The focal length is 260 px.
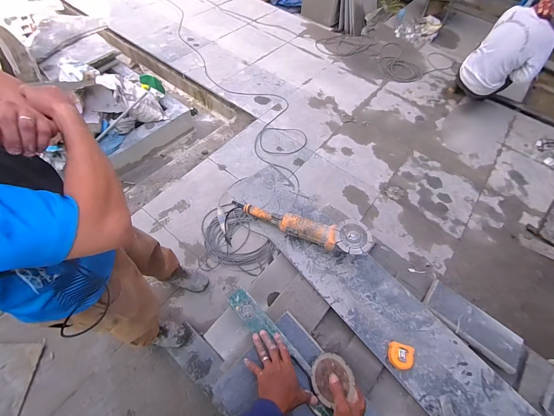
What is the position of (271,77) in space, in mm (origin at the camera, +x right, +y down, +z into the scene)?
(-49, -1261, 2520)

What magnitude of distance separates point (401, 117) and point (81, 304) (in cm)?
256.7

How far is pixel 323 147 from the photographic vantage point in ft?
6.954

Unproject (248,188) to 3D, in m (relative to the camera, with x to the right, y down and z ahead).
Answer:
(-0.103, -0.071, 0.922)

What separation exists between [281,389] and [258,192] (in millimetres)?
579

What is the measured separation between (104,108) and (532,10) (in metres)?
3.015

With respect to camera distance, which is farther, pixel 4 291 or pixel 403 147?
pixel 403 147

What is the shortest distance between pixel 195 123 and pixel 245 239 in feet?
4.838

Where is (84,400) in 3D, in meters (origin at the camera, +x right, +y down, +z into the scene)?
(-0.891, 0.894, 1.201)

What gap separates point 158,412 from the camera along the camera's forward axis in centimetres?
121.4

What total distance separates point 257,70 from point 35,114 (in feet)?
8.085

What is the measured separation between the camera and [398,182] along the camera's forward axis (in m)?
2.007

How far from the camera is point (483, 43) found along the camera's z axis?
201.1cm

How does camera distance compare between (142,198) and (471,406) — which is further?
(142,198)

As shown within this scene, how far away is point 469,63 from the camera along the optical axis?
212.5cm

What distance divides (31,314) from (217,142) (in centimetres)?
178.7

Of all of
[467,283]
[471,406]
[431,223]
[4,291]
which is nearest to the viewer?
[4,291]

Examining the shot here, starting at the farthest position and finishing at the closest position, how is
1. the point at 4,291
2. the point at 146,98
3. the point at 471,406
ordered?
the point at 146,98 > the point at 471,406 > the point at 4,291

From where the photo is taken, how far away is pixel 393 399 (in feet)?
2.170

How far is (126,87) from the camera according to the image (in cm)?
199.7

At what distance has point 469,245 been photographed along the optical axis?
176.6 cm

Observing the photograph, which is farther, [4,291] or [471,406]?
[471,406]

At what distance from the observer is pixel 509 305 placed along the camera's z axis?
1531 millimetres
